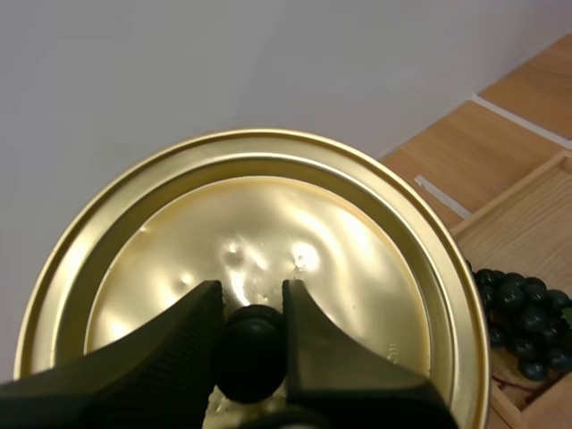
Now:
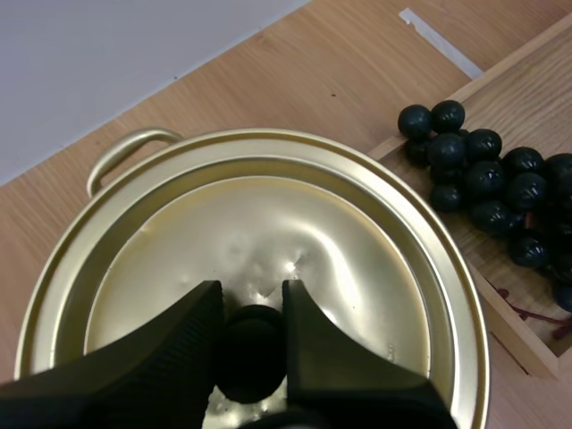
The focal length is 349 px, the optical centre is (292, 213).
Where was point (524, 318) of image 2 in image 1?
[502, 388]
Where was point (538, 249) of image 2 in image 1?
[499, 334]
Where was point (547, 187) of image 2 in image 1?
[495, 294]
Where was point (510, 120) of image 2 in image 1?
[490, 248]
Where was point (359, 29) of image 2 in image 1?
hidden
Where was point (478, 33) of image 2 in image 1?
[468, 189]
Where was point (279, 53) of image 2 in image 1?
hidden
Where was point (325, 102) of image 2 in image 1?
hidden
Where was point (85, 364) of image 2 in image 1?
on the gripper
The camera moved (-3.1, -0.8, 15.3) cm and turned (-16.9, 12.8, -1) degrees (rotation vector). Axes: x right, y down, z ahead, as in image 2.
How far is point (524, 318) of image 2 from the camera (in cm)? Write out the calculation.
Match in image 1: (502, 388)
Lens distortion: small
With the camera's turn undone = (502, 388) rotated by (16.9, -12.8, 1) degrees = (392, 265)
Disparity in x = 392 − 524 = -132 px
Pixels from centre = 392 − 292 = 100 px
Depth = (focal length × move right − pixels from centre × move ahead) ÷ disparity = (349 × (-3.1) − 100 × 15.3) ÷ (-132) = (-1081.9 − 1530) ÷ (-132) = -2611.9 ÷ (-132) = 19.8 cm
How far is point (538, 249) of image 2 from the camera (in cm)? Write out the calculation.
Match in image 1: (499, 334)
Lens distortion: small
With the camera's turn undone = (499, 334) rotated by (16.9, -12.8, 1) degrees = (396, 223)
Disparity in x = 396 − 538 = -142 px
Pixels from centre = 396 − 292 = 104 px
Depth = (focal length × move right − pixels from centre × move ahead) ÷ disparity = (349 × (-3.1) − 104 × 15.3) ÷ (-142) = (-1081.9 − 1591.2) ÷ (-142) = -2673.1 ÷ (-142) = 18.8 cm
